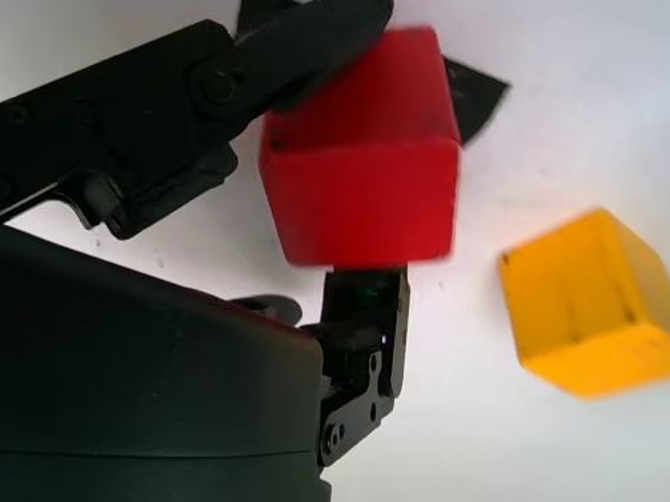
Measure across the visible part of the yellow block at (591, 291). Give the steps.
Physical span: about 6.6 cm
Endpoints: (572, 220), (619, 390)
Span in pixels = sqrt((619 - 572)^2 + (390 - 220)^2) = 176 px
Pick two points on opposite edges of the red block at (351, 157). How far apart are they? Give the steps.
Physical span: about 4.5 cm
Endpoints: (261, 177), (459, 134)
Span in pixels = sqrt((459 - 261)^2 + (177 - 134)^2) = 203 px
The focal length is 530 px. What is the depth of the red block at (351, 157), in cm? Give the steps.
Depth = focal length * physical span / span in pixels = 530 * 4.5 / 203 = 11.7 cm
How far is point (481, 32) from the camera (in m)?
0.146
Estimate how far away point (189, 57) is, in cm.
8.6
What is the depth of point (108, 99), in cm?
7.9
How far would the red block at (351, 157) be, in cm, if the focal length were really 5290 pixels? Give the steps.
Depth = focal length * physical span / span in pixels = 5290 * 4.5 / 203 = 117.3 cm
